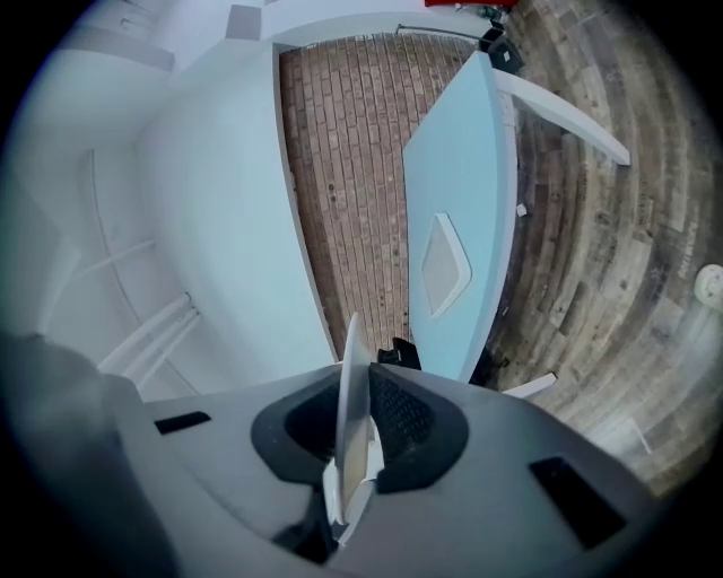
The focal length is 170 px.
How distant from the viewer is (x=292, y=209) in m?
0.944

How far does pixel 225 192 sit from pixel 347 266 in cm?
101.3

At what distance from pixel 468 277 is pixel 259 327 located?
1648 mm

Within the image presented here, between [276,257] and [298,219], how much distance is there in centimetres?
30.2

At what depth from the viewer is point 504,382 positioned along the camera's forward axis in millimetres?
1120

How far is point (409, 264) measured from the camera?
1176mm

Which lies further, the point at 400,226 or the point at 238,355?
the point at 238,355

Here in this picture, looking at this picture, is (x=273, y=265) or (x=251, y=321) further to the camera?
(x=251, y=321)

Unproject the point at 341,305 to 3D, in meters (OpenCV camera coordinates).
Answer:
(-0.182, 0.165, 1.403)

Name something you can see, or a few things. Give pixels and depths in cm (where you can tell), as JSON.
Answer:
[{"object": "plate", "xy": [353, 384]}, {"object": "table", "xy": [463, 191], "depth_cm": 34.6}]

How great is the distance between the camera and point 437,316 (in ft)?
2.135

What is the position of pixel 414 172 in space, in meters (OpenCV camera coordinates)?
(0.244, -0.551, 0.724)

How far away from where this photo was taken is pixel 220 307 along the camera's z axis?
1.339m

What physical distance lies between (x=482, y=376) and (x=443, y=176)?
1891mm

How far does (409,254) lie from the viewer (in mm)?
1145

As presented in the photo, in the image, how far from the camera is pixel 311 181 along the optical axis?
976 mm

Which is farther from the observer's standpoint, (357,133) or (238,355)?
(238,355)

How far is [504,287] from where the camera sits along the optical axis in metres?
1.162
